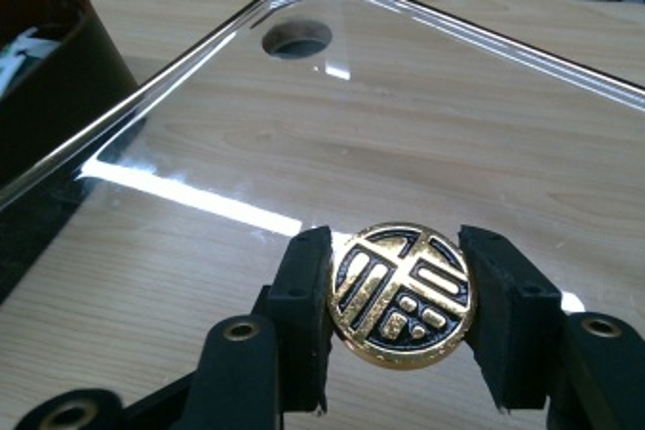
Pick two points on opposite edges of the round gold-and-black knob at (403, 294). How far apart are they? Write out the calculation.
True size ≈ 3.2 cm
Opposite edges: (403, 223), (403, 368)
Size in the image = 368 − 223 = 145 px
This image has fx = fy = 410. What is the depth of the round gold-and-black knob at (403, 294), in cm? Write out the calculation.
Distance = focal length × true size / size in the image = 410 × 3.2 / 145 = 9.0 cm
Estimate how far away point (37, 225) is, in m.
0.196
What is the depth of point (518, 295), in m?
0.072
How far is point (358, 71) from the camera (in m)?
0.269
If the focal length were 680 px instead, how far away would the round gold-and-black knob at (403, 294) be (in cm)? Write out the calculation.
Distance = focal length × true size / size in the image = 680 × 3.2 / 145 = 15.0 cm
